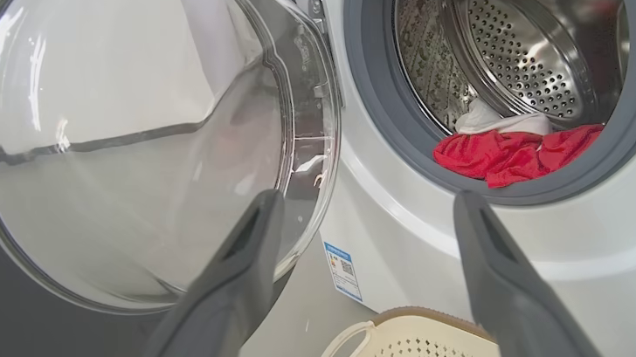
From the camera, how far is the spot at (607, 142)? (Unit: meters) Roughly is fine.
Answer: approx. 0.33 m
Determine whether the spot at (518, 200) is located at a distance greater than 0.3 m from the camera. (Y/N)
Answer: Y
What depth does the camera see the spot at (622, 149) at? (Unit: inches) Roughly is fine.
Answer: approx. 13 in
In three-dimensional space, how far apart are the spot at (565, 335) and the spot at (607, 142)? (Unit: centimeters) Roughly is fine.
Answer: approx. 34 cm
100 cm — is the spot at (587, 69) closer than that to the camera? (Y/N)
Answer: Y
